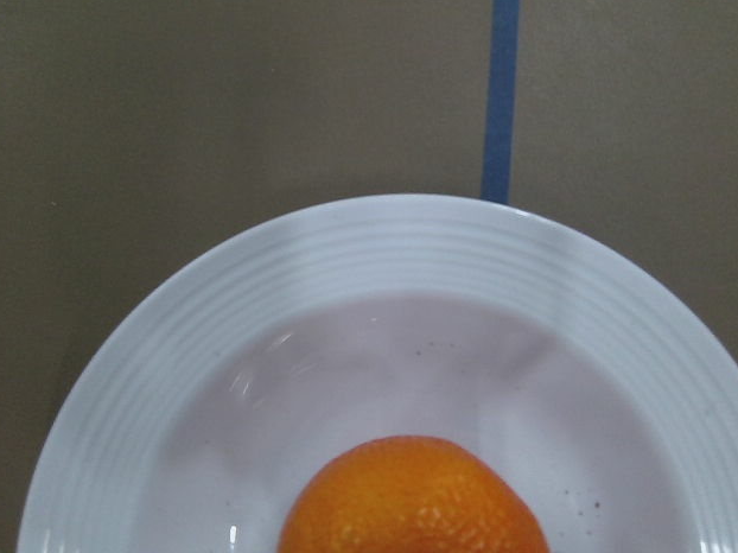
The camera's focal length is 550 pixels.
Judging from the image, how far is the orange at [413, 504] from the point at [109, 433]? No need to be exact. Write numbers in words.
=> Nine centimetres.
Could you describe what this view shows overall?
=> A pale round plate with a raised-line rim sits on a dull brownish surface, and an orange citrus fruit rests on it, cut off by the bottom edge of the view. A strip of blue runs along the surface behind the plate. A few small dark specks are visible on the plate.
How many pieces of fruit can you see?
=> One
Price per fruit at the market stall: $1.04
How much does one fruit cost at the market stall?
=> $1.04
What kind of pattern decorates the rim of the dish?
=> Concentric ridges
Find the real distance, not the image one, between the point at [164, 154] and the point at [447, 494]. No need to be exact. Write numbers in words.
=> Fifteen centimetres.
